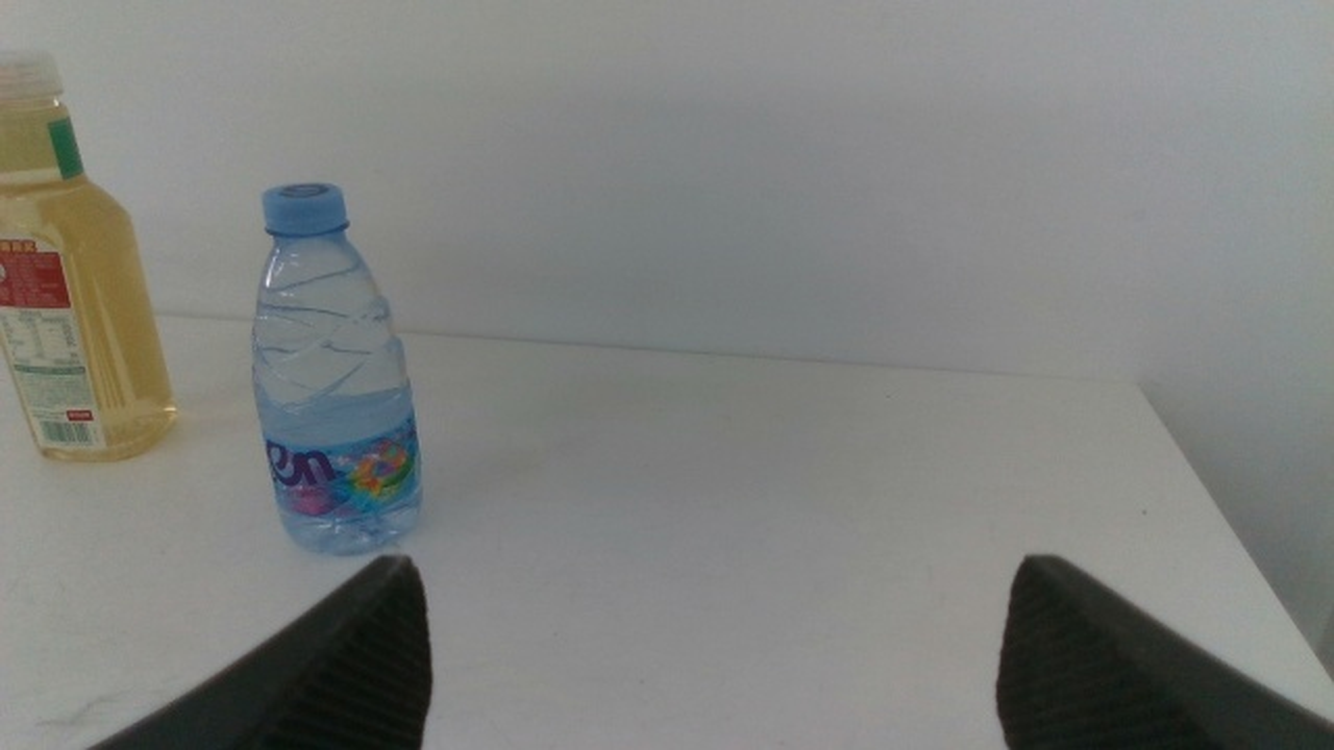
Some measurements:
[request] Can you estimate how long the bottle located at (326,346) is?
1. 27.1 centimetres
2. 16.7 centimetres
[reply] 2. 16.7 centimetres
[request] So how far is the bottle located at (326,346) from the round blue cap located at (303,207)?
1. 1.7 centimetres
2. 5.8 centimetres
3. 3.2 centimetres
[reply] 2. 5.8 centimetres
